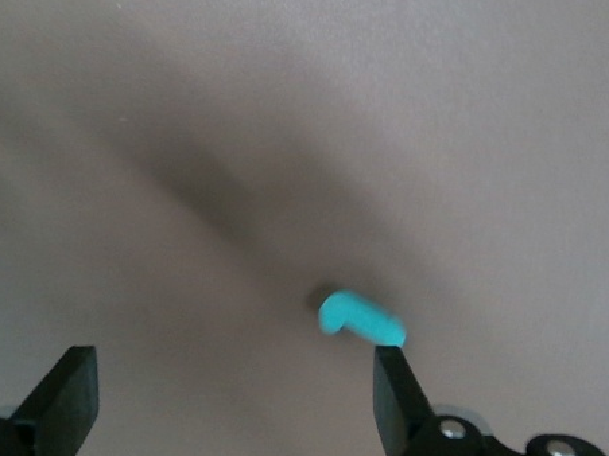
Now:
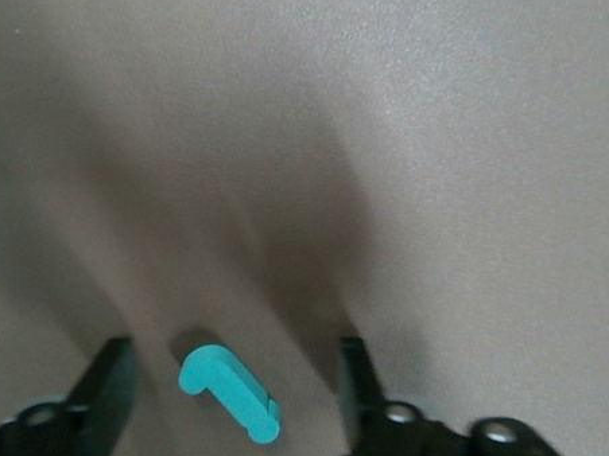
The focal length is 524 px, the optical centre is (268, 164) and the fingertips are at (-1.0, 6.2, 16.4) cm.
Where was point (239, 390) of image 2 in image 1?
[369, 319]
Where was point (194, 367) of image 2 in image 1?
[332, 312]
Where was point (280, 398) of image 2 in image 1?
[399, 311]
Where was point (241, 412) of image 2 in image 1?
[374, 331]
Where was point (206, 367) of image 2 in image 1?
[340, 309]
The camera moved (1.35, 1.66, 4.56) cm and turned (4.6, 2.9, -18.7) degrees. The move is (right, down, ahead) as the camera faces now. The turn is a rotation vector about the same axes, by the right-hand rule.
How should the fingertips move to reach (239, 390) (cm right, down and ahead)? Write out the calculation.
Same point in image 1: (369, 319)
Lens distortion: small
With the camera's turn undone = (369, 319) rotated by (-4.6, -2.9, 18.7) degrees = (282, 385)
Disparity in x = 282 - 239 = 43 px
Pixels from centre = 282 - 268 = 14 px
Depth = (focal length * move right - pixels from centre * move ahead) / disparity = (524 * 1.35 - 14 * 4.56) / 43 = (707.4 - 63.84) / 43 = 643.56 / 43 = 15.0 cm
Right of the camera = (x - centre x) * depth / focal length = (239 - 268) * 15.0 / 524 = -0.8 cm
Down from the camera = (y - centre y) * depth / focal length = (390 - 164) * 15.0 / 524 = 6.5 cm
From the fingertips = (right, down, depth) - fingertips = (-0.8, 6.5, 15.0) - (-1.0, 6.2, 16.4) = (0.2, 0.3, -1.4) cm
Between the fingers? yes
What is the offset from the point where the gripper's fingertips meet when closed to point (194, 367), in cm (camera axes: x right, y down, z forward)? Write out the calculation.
Same point in image 1: (332, 312)
Lens distortion: small
With the camera's turn undone = (332, 312) rotated by (-4.6, -2.9, 18.7) degrees = (248, 366)
Disparity in x = 248 - 194 = 54 px
Pixels from centre = 248 - 268 = -20 px
Depth = (focal length * move right - pixels from centre * move ahead) / disparity = (524 * 1.35 - (-20) * 4.56) / 54 = (707.4 - (-91.2)) / 54 = 798.6 / 54 = 14.8 cm
Right of the camera = (x - centre x) * depth / focal length = (194 - 268) * 14.8 / 524 = -2.1 cm
Down from the camera = (y - centre y) * depth / focal length = (367 - 164) * 14.8 / 524 = 5.7 cm
From the fingertips = (right, down, depth) - fingertips = (-2.1, 5.7, 14.8) - (-1.0, 6.2, 16.4) = (-1.1, -0.5, -1.6) cm
Between the fingers? yes
